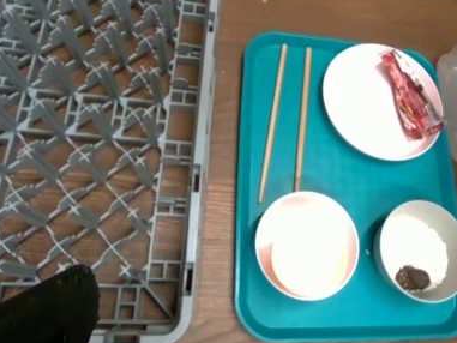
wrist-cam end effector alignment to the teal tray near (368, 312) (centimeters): 10.1 to the right, 31.3 down
